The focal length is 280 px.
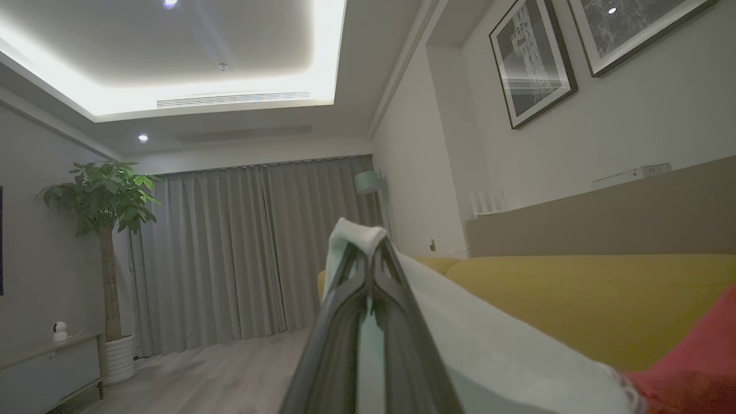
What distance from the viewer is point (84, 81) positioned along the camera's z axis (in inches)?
87.23

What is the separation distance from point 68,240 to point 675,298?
11.889 ft

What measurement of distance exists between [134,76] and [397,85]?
2258 mm

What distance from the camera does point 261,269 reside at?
11.015 ft

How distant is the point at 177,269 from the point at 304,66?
2650 mm

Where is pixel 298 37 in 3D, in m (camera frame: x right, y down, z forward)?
(-0.540, -1.402, 2.134)

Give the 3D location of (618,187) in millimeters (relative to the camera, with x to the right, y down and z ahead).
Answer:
(792, -101, 861)

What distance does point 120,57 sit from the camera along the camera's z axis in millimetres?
2053

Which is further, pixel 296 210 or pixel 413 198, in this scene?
pixel 296 210

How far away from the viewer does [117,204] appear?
240.2 cm

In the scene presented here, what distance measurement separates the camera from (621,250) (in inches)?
34.31

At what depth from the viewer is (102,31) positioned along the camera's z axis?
5.958ft

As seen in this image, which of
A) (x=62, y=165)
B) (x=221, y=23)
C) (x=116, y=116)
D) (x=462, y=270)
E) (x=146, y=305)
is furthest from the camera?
(x=146, y=305)

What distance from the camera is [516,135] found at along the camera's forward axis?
162.4 centimetres

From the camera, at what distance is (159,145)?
10.814 feet

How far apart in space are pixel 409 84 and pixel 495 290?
1881mm

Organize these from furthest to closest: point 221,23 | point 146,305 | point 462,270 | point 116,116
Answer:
point 146,305
point 116,116
point 221,23
point 462,270

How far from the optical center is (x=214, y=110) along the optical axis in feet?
9.045

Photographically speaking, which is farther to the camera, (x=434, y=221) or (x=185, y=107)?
(x=185, y=107)

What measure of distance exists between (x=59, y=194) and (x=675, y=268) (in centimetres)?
356.2

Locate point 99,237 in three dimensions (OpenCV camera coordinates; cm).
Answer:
(-258.1, 18.0, 259.7)

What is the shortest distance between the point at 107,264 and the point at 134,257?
0.740m

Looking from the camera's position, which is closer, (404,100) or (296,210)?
(404,100)
